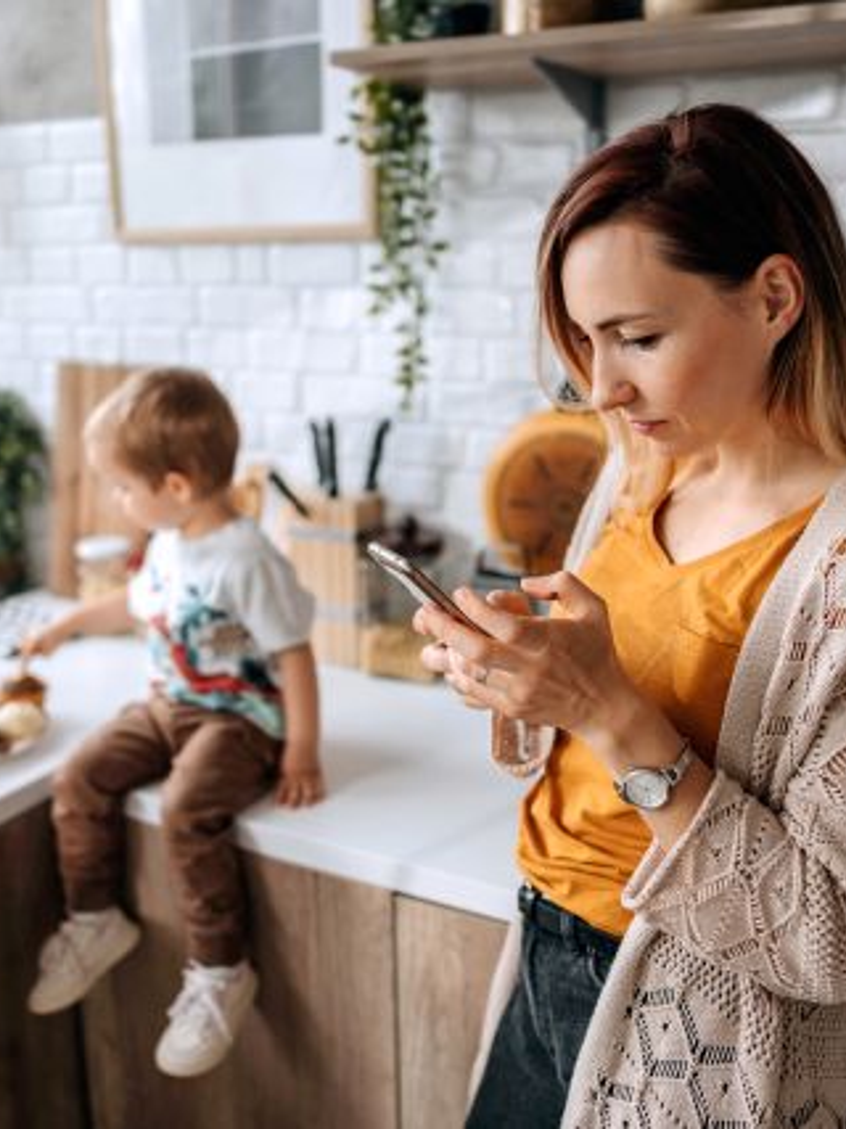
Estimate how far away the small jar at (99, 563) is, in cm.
219.9
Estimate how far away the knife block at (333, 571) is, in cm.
199.2
